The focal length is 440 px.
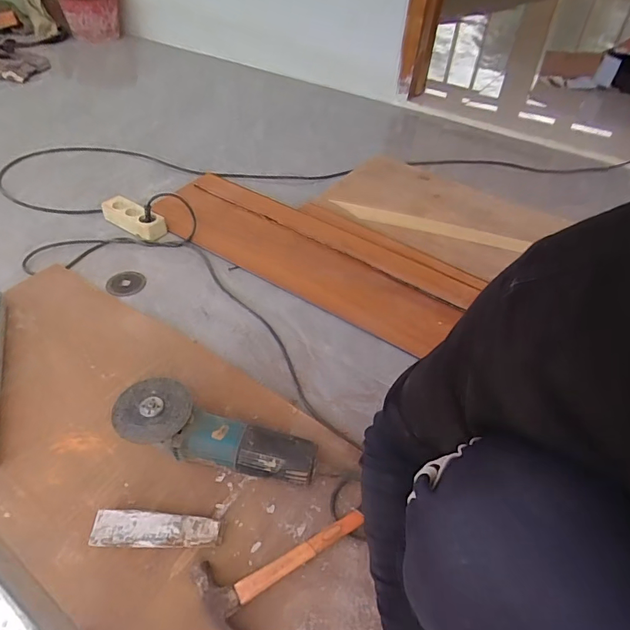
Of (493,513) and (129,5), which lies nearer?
(493,513)

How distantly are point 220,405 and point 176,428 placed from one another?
112mm

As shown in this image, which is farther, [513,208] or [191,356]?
[513,208]

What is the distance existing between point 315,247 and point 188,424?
515mm

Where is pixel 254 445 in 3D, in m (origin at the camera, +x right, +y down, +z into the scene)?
(-0.079, 0.169, 0.572)

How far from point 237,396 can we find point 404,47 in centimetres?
124.8

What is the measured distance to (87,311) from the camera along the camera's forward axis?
2.646ft

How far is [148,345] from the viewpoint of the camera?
747 millimetres

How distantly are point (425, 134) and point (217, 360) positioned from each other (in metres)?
1.07

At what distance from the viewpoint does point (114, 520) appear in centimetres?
52.5

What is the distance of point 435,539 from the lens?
20.5cm

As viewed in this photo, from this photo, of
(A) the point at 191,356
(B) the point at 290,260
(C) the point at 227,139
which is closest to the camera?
(A) the point at 191,356

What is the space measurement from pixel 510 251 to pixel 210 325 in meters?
0.69

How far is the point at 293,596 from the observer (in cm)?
51.1

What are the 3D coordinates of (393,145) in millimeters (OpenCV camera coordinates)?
(249, -538, 1399)

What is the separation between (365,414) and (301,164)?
3.413 ft

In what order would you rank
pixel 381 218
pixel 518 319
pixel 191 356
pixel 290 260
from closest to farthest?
pixel 518 319
pixel 191 356
pixel 290 260
pixel 381 218

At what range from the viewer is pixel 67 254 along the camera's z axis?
0.95 m

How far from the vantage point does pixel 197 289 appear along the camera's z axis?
886 mm

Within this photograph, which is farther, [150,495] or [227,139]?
[227,139]

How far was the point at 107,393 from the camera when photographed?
687mm

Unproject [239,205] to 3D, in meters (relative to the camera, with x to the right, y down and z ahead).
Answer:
(-0.188, -0.272, 1.096)

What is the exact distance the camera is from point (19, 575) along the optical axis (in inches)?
10.21
